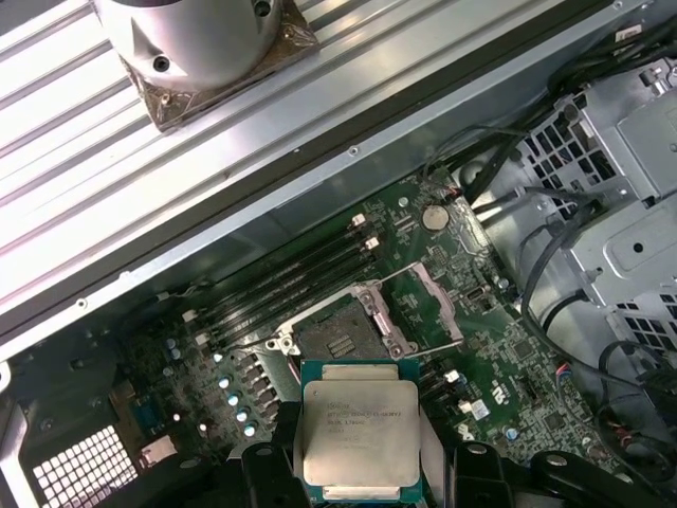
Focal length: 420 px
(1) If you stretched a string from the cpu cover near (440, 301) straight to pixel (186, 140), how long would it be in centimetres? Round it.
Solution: Approx. 26 cm
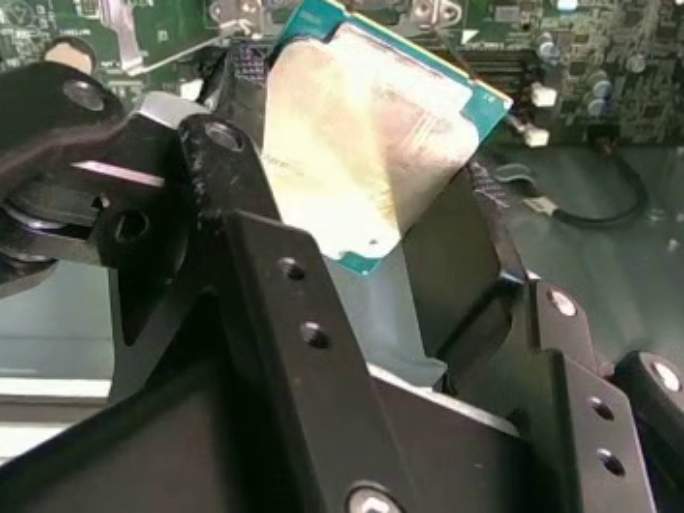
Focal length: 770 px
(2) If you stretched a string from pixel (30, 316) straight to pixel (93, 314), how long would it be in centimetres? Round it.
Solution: Approx. 2 cm
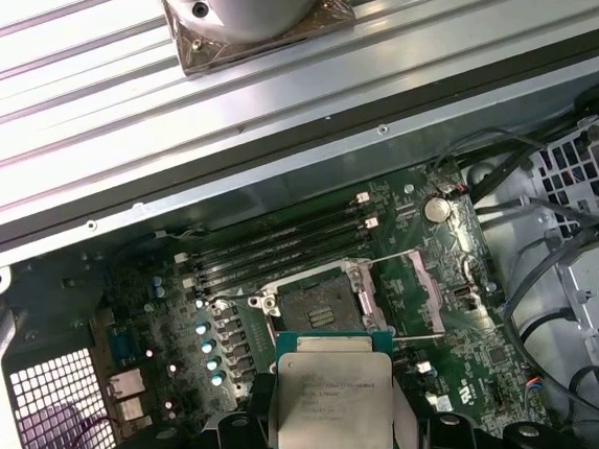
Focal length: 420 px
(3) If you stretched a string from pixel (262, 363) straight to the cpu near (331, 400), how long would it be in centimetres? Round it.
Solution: Approx. 18 cm
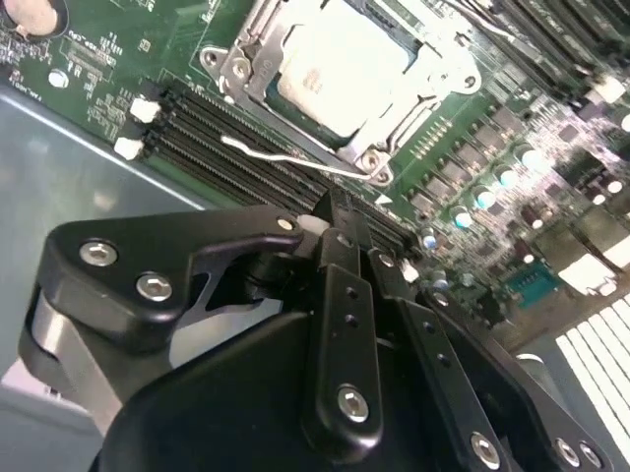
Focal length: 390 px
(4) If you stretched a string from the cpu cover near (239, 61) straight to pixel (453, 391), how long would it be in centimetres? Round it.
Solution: Approx. 14 cm
